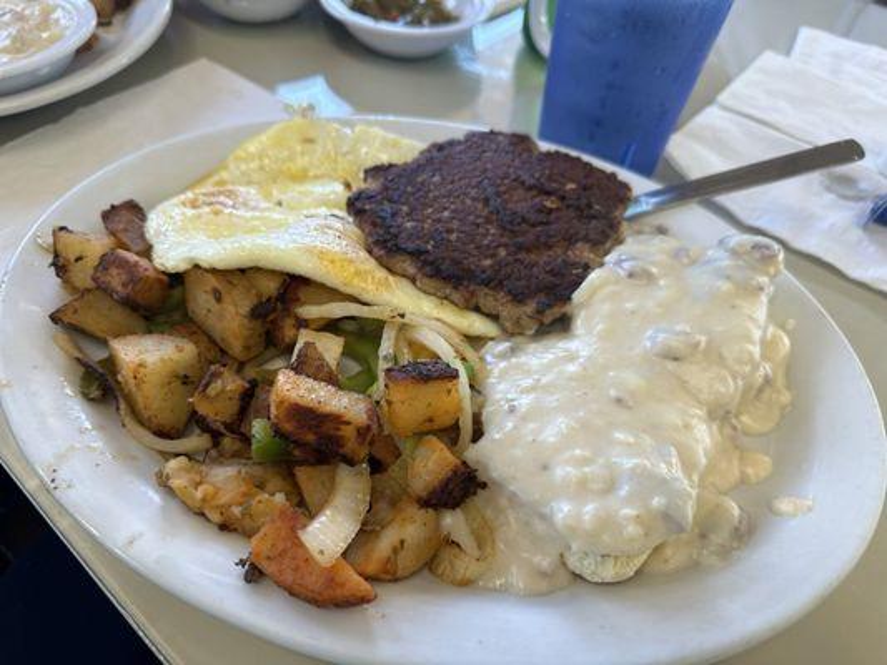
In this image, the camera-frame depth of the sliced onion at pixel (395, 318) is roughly 38 centimetres.
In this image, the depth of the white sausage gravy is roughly 34 centimetres.
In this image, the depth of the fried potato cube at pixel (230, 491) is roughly 33 centimetres.
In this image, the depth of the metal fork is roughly 42 centimetres.
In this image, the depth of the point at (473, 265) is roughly 39 centimetres.
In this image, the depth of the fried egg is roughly 40 centimetres.
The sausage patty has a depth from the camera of 40 centimetres.
